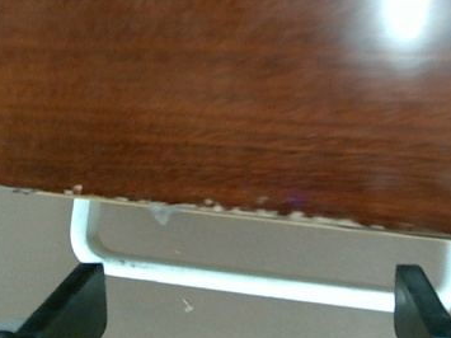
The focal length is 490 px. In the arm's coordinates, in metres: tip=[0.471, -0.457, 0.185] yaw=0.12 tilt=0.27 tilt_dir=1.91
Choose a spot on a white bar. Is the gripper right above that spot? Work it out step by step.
White bar: pixel (277, 285)
Where the gripper would land: (262, 272)
Error right in the image ≈ 0.006 m
Error up in the image ≈ -0.006 m
Image right, in the arm's axes = (cos(yaw), sin(yaw)) = (cos(0.12), sin(0.12)) = (0.993, 0.120)
Image up, in the arm's axes = (-sin(yaw), cos(yaw)) = (-0.120, 0.993)
Move = error right * image right + error up * image up = 0.006 * (0.993, 0.120) + (-0.006) * (-0.120, 0.993) = (0.007, -0.005) m
Target = tip + move = (0.471, -0.457) + (0.007, -0.005) = (0.478, -0.462) m
Length of the move = sqrt(0.007^2 + (-0.005)^2) = 0.009 m
Lined up (within 0.02 m)? 0.009 < 0.02, so yes
